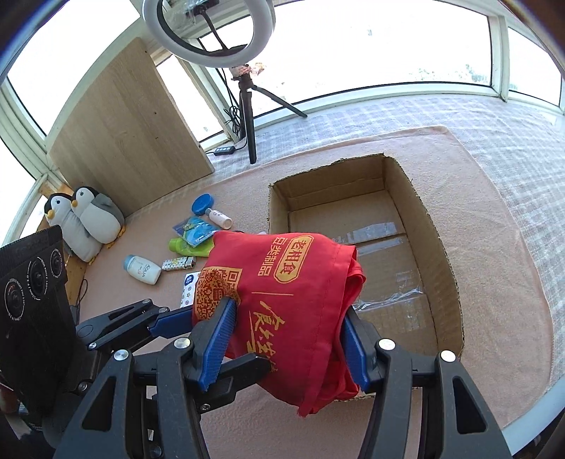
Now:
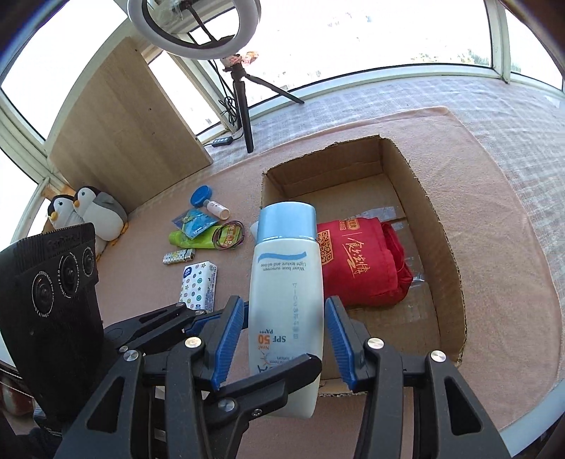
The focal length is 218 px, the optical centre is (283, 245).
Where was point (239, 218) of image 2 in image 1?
[242, 228]
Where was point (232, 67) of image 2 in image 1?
[240, 77]
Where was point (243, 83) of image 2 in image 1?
[250, 94]
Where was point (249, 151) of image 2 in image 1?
[252, 162]
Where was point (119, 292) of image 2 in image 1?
[114, 296]
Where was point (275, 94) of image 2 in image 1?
[279, 106]
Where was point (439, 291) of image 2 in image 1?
[436, 302]
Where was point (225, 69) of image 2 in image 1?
[233, 78]
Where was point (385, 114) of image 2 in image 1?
[386, 131]
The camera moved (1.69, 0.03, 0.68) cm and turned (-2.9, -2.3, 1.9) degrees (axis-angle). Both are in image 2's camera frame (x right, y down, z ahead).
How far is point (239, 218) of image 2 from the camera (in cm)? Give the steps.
In image 1: (242, 228)
Lens distortion: small
Without the rotation = (242, 228) rotated by (2.9, 2.3, -1.9) degrees = (250, 218)
Parallax in x = 250 − 239 = 11 px
Pixels from centre = 250 − 283 = -33 px
Depth = (focal length × move right − pixels from centre × move ahead) / parallax = (218 × 1.69 − (-33) × 0.68) / 11 = (368.42 − (-22.44)) / 11 = 390.86 / 11 = 35.5 cm
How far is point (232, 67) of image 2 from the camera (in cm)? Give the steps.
In image 1: (240, 77)
Lens distortion: too large to triangulate
Estimated depth ≈ 31.8 cm
